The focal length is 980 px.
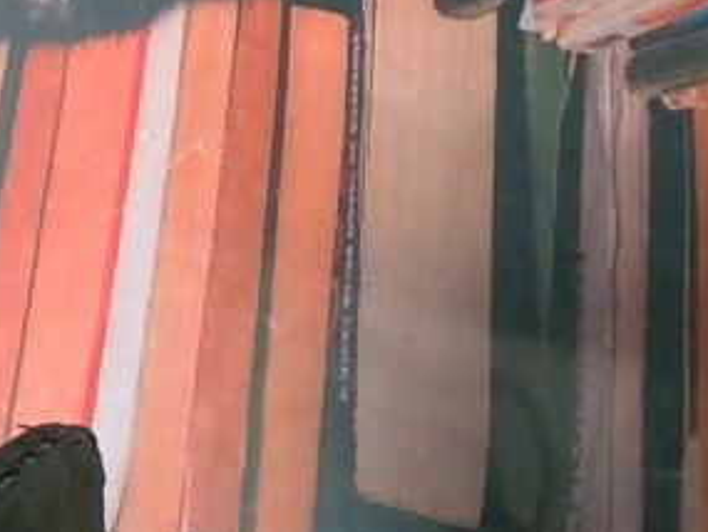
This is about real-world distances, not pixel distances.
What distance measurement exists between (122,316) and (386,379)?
4.3 cm

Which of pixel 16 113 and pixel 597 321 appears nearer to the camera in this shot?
pixel 597 321

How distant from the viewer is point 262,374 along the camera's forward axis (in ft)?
0.462

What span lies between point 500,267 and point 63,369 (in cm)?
6.9

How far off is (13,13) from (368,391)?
0.299 feet

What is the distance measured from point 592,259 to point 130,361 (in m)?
0.069

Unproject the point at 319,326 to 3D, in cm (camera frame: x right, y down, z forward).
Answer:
(-0.5, 0.8, 13.8)

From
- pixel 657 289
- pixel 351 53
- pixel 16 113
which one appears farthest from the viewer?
pixel 16 113

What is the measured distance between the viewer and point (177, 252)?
0.487 ft

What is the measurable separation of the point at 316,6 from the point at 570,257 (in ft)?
0.179

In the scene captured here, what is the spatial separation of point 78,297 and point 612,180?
0.270 feet

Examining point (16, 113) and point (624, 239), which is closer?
point (624, 239)

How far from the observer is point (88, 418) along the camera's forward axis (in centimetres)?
15.0

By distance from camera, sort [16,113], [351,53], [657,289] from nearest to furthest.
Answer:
1. [657,289]
2. [351,53]
3. [16,113]

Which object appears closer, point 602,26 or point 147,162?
point 602,26

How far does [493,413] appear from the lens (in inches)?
5.03

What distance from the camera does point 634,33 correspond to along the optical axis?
0.414 ft

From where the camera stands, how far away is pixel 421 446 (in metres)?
0.131

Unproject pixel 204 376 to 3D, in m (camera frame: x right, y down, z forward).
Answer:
(-0.021, 0.015, 0.144)

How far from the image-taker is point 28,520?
9.0 cm

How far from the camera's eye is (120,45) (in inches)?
6.21

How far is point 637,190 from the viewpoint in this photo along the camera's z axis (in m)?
0.124

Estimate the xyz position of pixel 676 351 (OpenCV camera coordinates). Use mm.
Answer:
(40, 11, 120)
